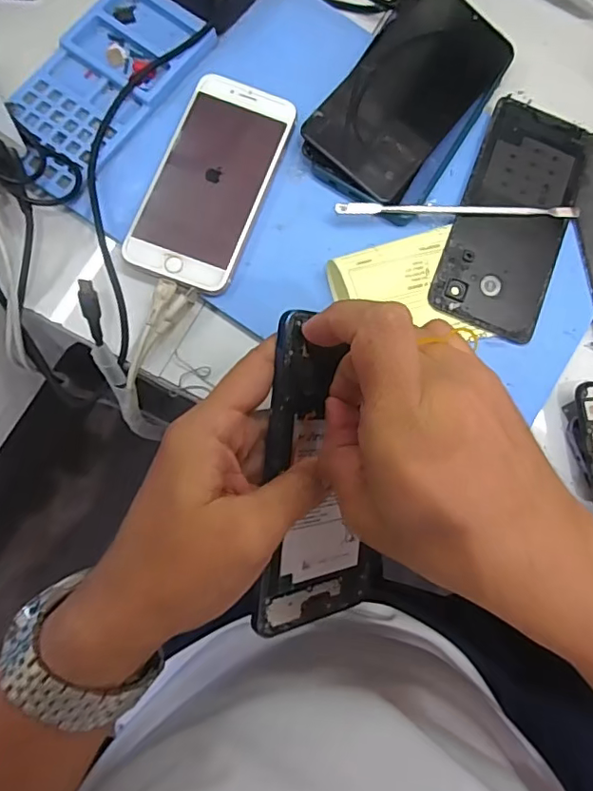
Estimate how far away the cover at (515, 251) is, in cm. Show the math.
Edge pixels: (554, 115), (478, 328)
True size across the line of sight ≈ 14.9 cm
Size in the image = √((554 - 478)² + (328 - 115)²) = 226 px
Focal length ≈ 530 px
Distance from the camera = focal length · true size / size in the image = 530 · 14.9 / 226 = 34.9 cm
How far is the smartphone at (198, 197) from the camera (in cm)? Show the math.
Edge pixels: (249, 85), (169, 279)
True size across the line of sight ≈ 13.1 cm
Size in the image = √((249 - 169)² + (279 - 85)²) = 210 px
Distance from the camera = focal length · true size / size in the image = 530 · 13.1 / 210 = 33.1 cm
